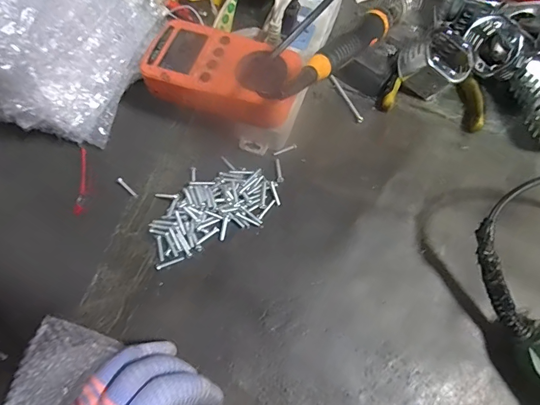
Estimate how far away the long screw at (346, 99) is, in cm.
37.4
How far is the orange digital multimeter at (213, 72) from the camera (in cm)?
32.2
